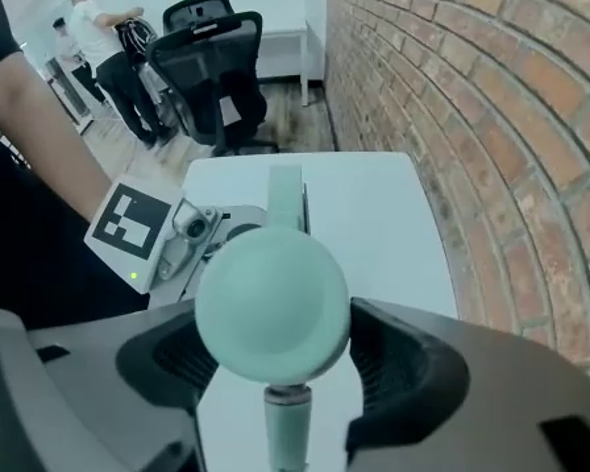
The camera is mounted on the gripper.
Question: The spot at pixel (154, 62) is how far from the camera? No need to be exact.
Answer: 0.50 m

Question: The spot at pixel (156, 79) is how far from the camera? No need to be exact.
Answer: 1.51 m

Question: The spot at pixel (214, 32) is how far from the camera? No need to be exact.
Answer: 0.51 m

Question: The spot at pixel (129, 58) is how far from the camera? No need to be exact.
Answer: 0.89 m

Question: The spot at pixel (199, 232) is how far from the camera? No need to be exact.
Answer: 0.17 m

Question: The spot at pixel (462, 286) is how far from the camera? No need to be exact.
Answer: 0.31 m

